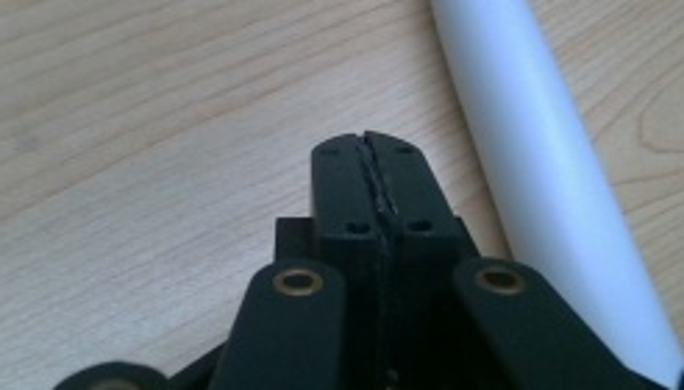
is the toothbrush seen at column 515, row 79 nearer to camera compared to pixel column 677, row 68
Yes

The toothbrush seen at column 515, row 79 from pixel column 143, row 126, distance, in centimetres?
9.1 centimetres

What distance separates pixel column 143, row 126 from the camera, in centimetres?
14.7 centimetres

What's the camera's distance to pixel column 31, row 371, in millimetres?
125 millimetres

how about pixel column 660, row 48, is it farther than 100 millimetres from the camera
Yes

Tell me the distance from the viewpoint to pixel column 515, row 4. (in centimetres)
15.1 centimetres

